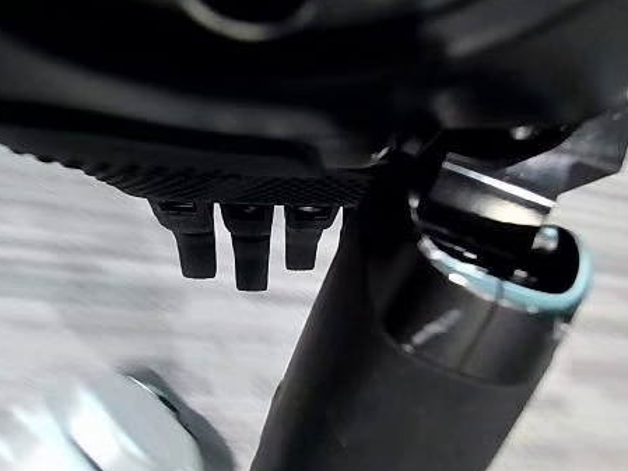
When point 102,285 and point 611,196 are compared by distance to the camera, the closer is point 102,285.
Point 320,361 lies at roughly 8.1 cm from the camera.
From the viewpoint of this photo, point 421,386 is 7.0 cm away.
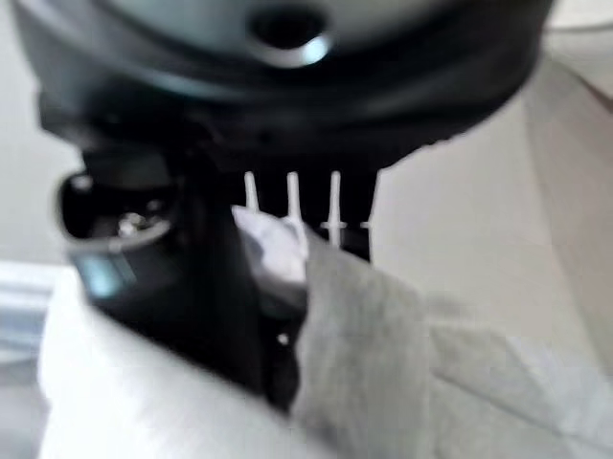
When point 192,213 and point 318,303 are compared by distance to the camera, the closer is point 192,213.
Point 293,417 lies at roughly 8.7 cm from the camera.
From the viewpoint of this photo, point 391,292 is 10.3 cm away.
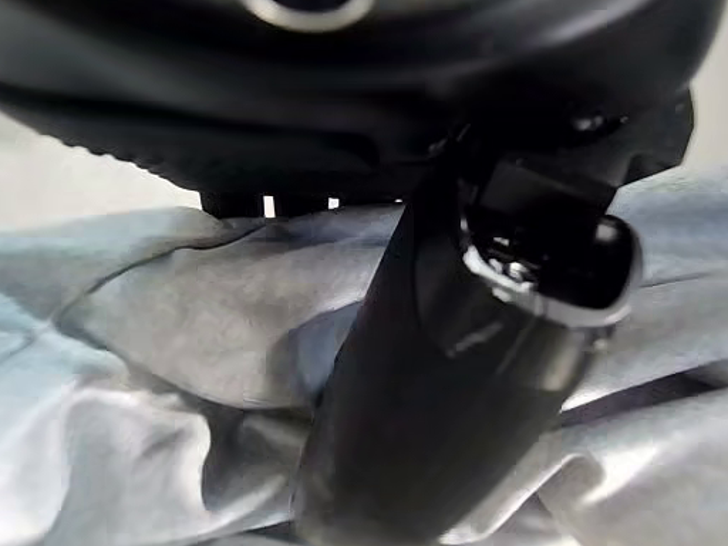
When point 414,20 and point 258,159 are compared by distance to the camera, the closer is point 414,20.
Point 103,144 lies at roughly 7.0 cm from the camera.
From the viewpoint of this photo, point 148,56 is 5.1 cm away.
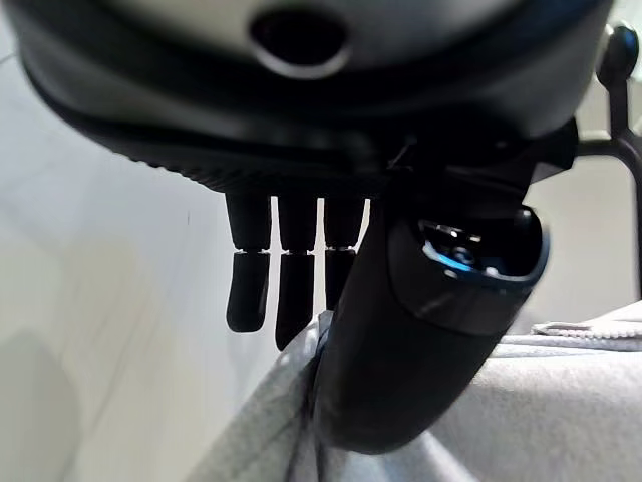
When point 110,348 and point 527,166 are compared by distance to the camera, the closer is point 527,166.
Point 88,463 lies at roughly 14.7 cm from the camera.
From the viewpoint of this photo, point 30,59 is 4.3 cm away.
